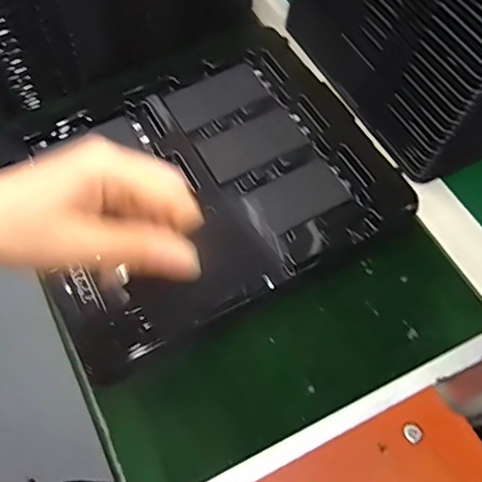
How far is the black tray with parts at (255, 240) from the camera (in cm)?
42.7
